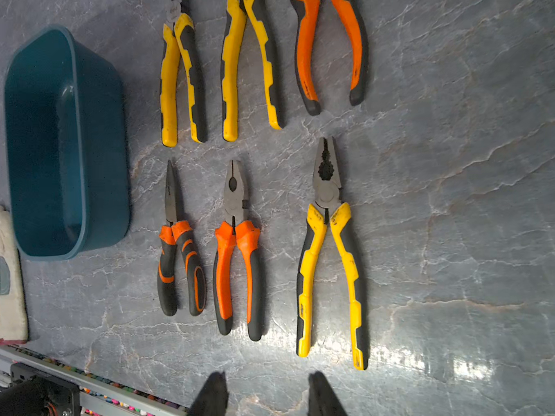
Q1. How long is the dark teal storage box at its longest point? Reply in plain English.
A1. 24 cm, roughly.

